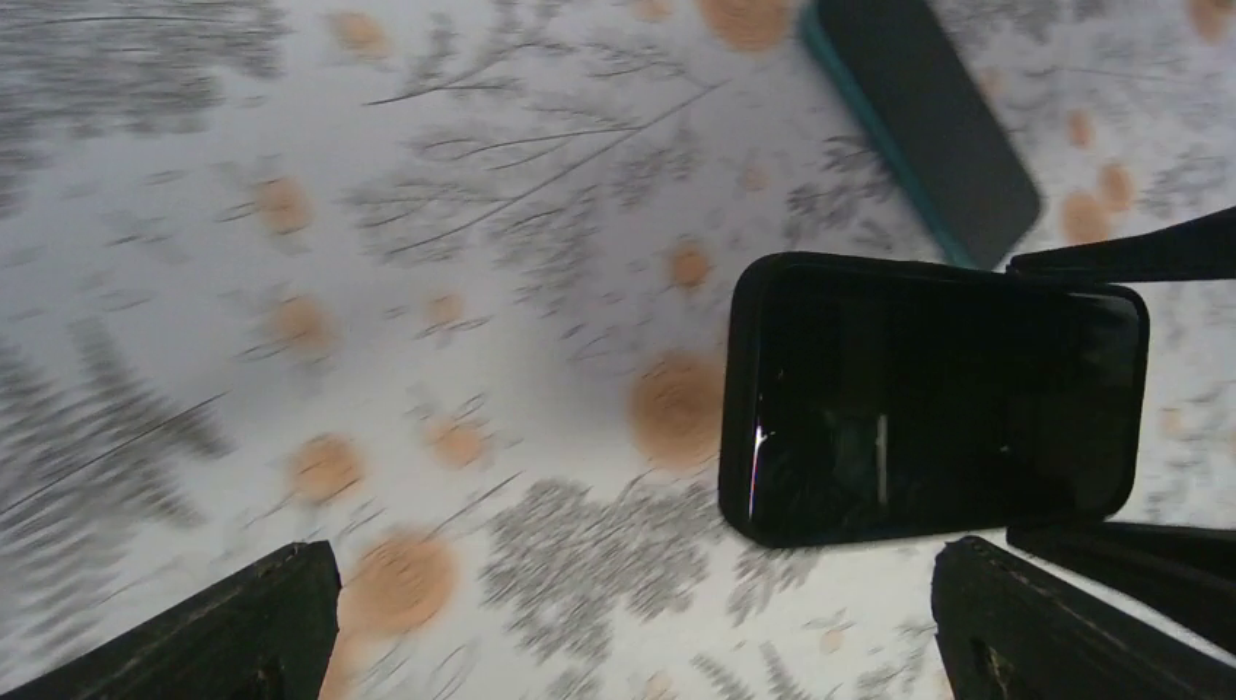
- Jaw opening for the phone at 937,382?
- About 7.4 centimeters
